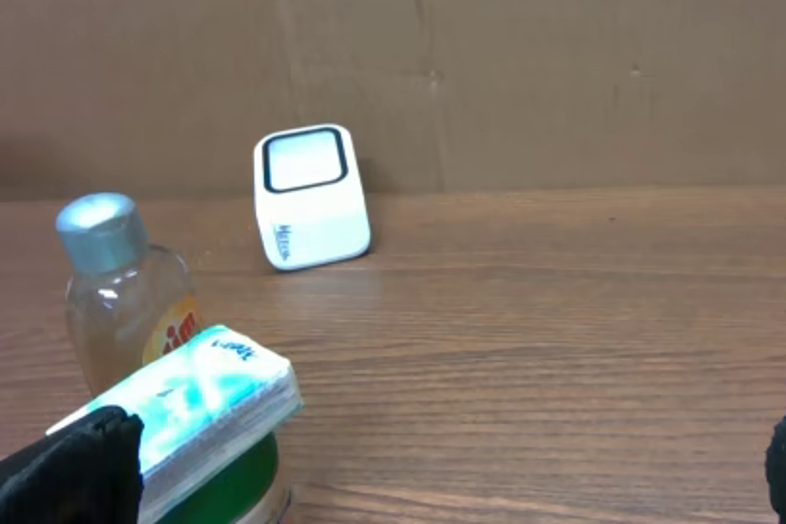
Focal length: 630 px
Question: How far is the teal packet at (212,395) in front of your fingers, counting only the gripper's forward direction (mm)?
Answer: 106 millimetres

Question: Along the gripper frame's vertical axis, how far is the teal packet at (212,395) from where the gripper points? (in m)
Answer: down 0.084 metres

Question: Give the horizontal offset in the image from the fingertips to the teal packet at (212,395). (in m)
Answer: left 0.094 metres

